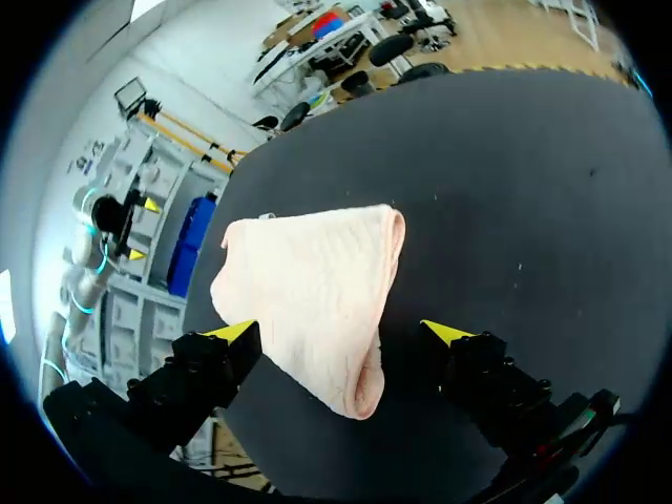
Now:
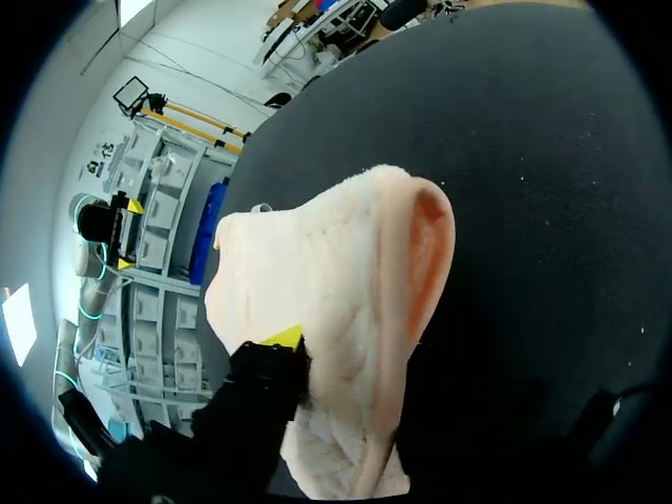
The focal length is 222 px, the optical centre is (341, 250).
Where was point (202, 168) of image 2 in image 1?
[186, 180]
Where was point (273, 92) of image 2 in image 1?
[261, 114]
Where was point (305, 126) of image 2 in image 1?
[302, 157]
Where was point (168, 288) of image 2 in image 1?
[147, 296]
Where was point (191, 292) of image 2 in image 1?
[169, 303]
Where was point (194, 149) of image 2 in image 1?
[181, 161]
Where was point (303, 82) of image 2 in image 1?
[289, 106]
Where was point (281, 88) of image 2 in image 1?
[268, 109]
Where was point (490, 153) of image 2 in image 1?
[420, 186]
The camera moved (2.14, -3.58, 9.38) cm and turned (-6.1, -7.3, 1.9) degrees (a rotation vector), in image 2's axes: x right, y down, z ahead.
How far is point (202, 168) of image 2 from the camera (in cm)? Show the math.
Match in image 1: (186, 180)
Lens distortion: too large to triangulate
Depth ≈ 173.3 cm
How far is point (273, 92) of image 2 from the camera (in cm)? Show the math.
Match in image 1: (261, 114)
Lens distortion: too large to triangulate
Depth ≈ 194.0 cm
